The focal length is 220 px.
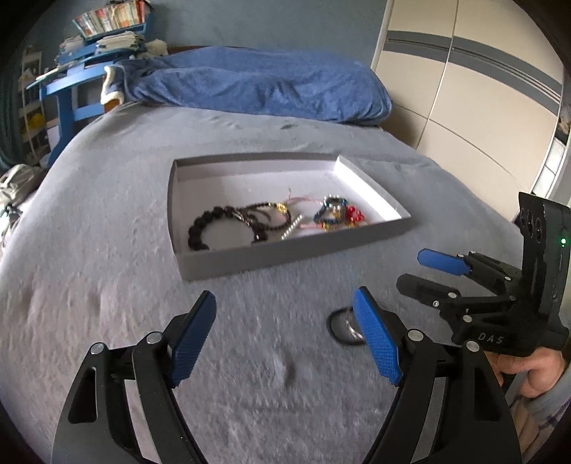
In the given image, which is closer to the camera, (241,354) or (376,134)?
(241,354)

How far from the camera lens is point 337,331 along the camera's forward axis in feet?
0.552

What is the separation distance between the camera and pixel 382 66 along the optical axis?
1413mm

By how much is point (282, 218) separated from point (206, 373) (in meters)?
0.190

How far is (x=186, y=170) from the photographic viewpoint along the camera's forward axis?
288 millimetres

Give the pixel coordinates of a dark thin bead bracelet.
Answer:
[268, 218]

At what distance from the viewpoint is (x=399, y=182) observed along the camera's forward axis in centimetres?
46.1

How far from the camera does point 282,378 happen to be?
133mm

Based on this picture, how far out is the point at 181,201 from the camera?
10.18 inches

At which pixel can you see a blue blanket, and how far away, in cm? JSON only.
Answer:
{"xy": [257, 82], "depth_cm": 77.4}

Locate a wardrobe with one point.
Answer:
[482,89]

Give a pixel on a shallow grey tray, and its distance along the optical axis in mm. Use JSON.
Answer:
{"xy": [286, 255], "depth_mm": 206}

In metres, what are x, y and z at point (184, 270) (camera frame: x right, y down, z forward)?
(-0.083, 0.028, 0.166)

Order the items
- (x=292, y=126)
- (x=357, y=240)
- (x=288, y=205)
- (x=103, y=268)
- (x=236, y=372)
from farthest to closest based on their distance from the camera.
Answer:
(x=292, y=126), (x=288, y=205), (x=357, y=240), (x=103, y=268), (x=236, y=372)

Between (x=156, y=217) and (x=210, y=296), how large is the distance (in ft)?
0.580

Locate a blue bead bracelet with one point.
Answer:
[330, 211]

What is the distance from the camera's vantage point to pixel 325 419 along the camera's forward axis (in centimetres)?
11.1

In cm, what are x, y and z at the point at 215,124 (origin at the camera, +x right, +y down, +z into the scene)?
(-19.9, -31.5, 54.1)

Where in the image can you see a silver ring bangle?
(343, 330)

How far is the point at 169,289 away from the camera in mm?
168

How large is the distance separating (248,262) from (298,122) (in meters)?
0.707

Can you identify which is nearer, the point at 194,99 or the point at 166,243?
the point at 166,243

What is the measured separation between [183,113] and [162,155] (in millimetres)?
405
